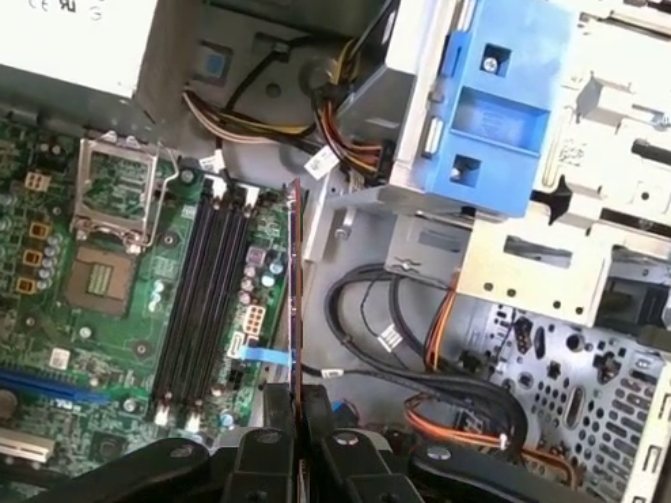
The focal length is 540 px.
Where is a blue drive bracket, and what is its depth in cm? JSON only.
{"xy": [499, 76], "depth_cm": 20.2}
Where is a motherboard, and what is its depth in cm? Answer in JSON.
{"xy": [95, 283], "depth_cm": 35.1}
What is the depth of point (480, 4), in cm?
20.0
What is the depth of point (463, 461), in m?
0.109
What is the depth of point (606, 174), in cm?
21.7
